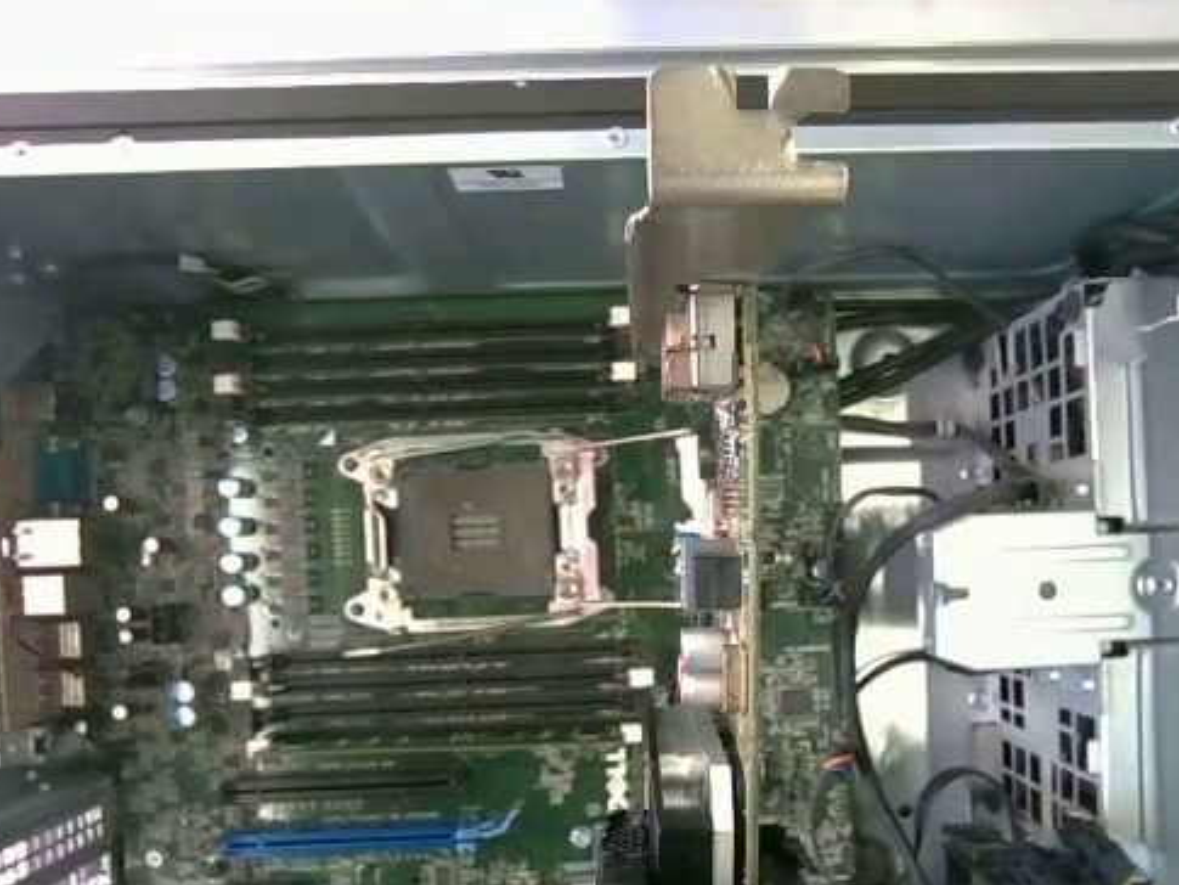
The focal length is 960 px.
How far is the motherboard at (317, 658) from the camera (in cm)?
36.1
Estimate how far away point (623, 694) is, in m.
0.37
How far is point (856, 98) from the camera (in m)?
0.23
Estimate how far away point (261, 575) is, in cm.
36.9
